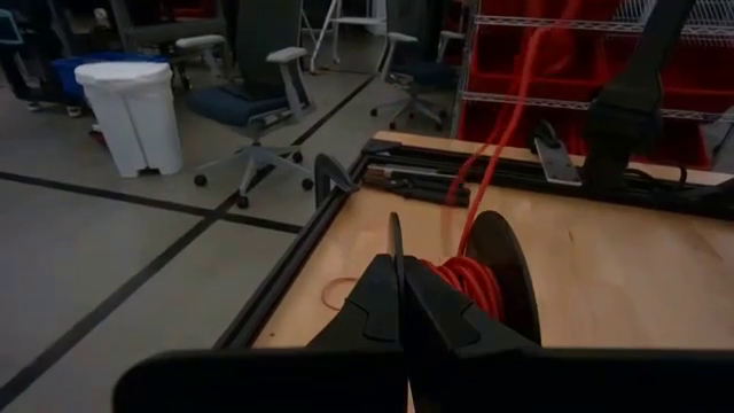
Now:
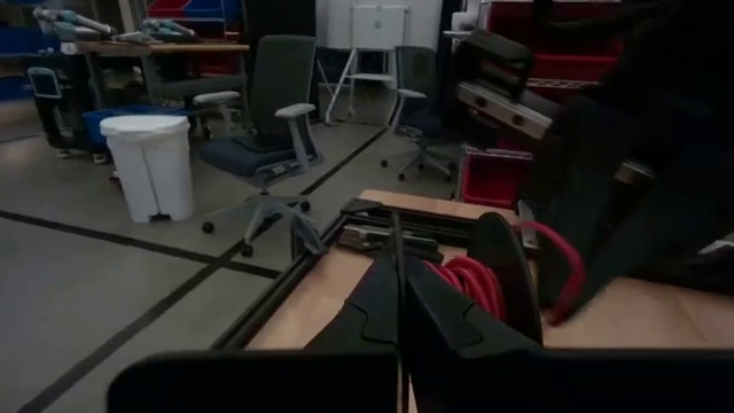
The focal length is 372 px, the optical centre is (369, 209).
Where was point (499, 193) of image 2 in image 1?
[495, 139]
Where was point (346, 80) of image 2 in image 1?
[330, 25]
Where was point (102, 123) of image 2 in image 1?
[77, 71]
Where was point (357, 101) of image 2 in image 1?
[341, 47]
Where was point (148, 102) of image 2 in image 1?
[120, 49]
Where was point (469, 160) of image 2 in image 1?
[465, 105]
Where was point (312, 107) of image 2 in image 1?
[303, 51]
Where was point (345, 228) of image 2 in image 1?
[369, 168]
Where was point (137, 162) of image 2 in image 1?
[119, 113]
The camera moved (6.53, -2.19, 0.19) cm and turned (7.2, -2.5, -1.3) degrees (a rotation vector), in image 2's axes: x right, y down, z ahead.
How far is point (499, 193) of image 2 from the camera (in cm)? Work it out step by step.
Same point in image 1: (495, 139)
Lens distortion: small
Without the rotation = (495, 139) rotated by (-7.2, 2.5, 1.3) degrees = (512, 189)
Disparity in x = 512 − 499 = 13 px
Pixels from centre = 512 − 369 = 143 px
Depth = (focal length × move right − pixels from centre × move ahead) / disparity = (372 × 6.53 − 143 × 0.19) / 13 = (2429.16 − 27.17) / 13 = 2401.99 / 13 = 184.8 cm
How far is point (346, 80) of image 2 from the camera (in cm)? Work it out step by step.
Same point in image 1: (330, 25)
Lens distortion: small
Without the rotation = (330, 25) rotated by (-7.2, 2.5, 1.3) degrees = (351, 80)
Disparity in x = 351 − 346 = 5 px, too small to triangulate
Depth ≈ 513.3 cm
